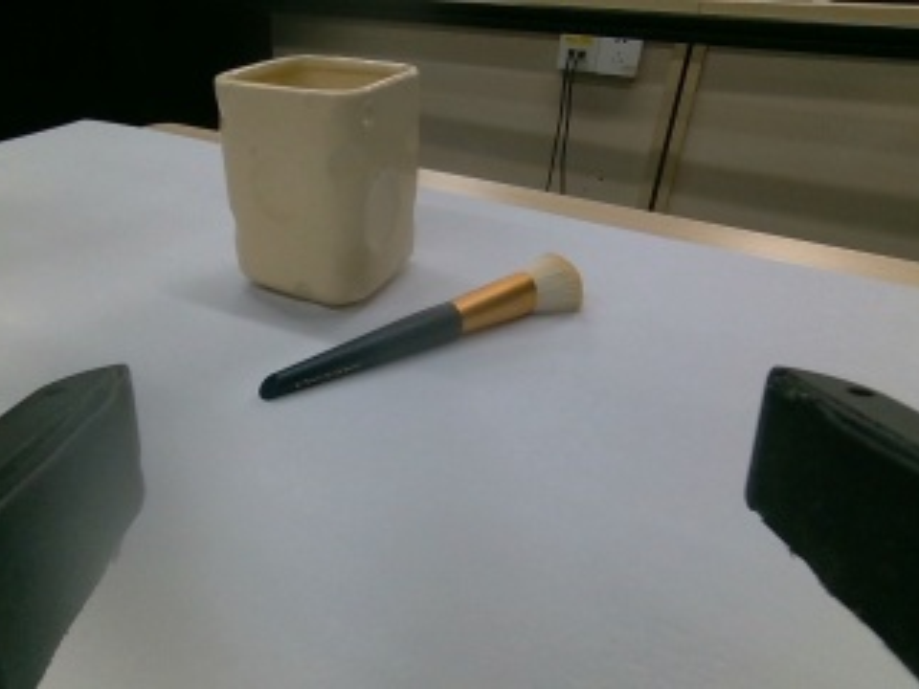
If the photo is trimmed a little at a time from the bottom, which of the copper ferrule or the cup gets cut off first?

The copper ferrule

If I add a logo on one half, which half makes it overlap the cup, left or right?

Left

Copying the photo's arrangement of the copper ferrule and the cup onto a shelf, which side would the cup occupy, left or right?

Left

